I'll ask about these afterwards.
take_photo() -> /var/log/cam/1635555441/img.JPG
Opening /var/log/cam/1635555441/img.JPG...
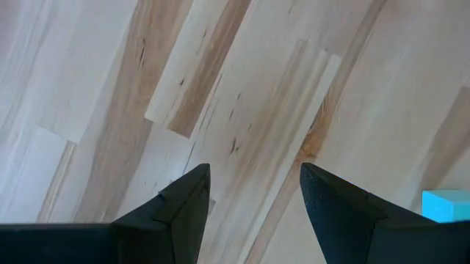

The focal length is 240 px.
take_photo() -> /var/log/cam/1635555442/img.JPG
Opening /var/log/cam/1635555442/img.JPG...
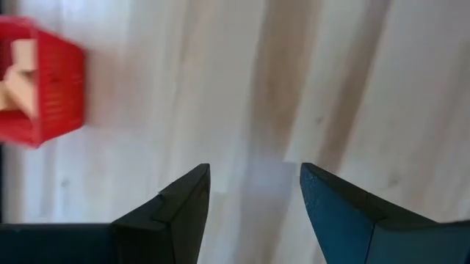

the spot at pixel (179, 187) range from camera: 8.0 centimetres
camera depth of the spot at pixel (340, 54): 17.9 centimetres
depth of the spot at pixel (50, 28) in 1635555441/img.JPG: 20.5 centimetres
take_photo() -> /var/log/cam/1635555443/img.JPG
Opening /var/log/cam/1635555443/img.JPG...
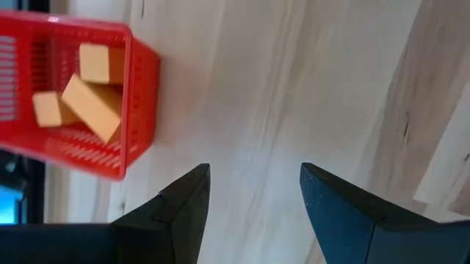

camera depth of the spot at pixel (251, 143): 20.4 centimetres
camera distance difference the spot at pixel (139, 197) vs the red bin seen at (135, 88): 6.7 centimetres
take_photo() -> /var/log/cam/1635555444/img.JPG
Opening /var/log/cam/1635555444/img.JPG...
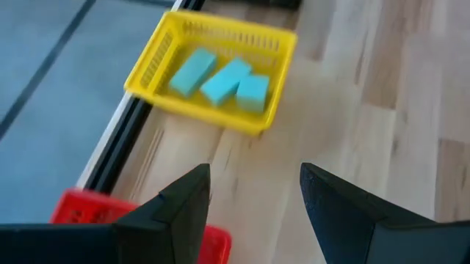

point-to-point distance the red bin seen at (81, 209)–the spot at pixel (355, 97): 31.2 centimetres
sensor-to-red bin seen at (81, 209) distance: 22.3 centimetres
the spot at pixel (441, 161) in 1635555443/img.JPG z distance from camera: 16.8 centimetres
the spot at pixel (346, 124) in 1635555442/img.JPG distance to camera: 18.4 centimetres
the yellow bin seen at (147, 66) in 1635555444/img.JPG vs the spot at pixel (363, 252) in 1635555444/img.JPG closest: The spot at pixel (363, 252) in 1635555444/img.JPG
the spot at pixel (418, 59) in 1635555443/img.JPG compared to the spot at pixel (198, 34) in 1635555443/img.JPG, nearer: The spot at pixel (418, 59) in 1635555443/img.JPG
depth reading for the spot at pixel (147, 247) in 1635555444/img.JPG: 4.6 centimetres
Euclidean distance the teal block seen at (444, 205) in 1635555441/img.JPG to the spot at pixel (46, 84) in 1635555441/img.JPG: 33.5 centimetres
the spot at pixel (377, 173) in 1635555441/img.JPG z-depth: 19.9 centimetres
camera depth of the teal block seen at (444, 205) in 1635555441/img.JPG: 17.1 centimetres
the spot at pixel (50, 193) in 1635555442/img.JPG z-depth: 29.8 centimetres
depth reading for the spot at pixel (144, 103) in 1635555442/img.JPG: 23.7 centimetres
